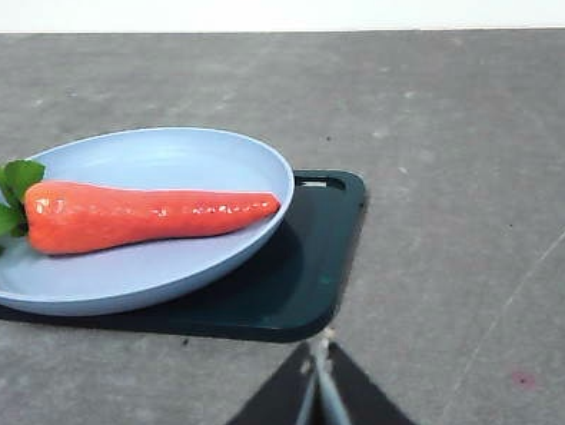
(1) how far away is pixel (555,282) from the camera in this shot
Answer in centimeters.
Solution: 33.1 cm.
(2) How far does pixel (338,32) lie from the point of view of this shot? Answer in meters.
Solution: 0.758 m.
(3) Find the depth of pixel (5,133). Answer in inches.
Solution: 22.5 in.
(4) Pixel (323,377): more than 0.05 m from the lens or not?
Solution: Yes.
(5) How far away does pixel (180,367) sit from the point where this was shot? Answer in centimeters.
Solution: 30.7 cm.
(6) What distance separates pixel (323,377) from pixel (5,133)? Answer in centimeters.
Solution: 53.1 cm.
